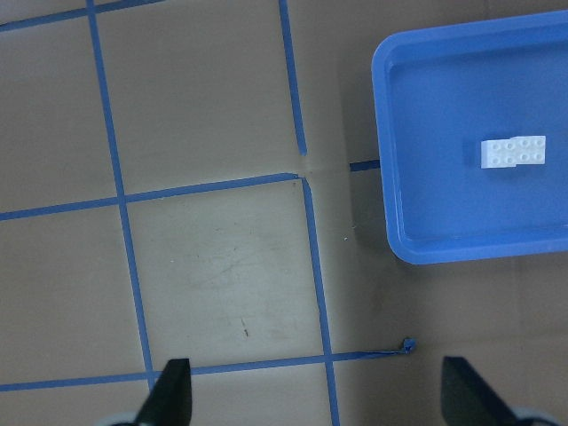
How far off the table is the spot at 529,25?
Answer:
Its height is 3.4 centimeters.
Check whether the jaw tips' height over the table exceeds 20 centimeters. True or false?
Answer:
true
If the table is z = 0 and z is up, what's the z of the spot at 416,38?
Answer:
It's 3.6 centimeters up.
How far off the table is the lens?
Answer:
It's 51.9 centimeters up.
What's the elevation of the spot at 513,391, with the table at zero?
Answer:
Its height is 0.0 centimeters.
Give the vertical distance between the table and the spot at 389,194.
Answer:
It's 3.7 centimeters up.
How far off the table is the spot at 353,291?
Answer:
Its height is 0.0 centimeters.
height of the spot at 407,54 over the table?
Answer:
It's 1.6 centimeters up.
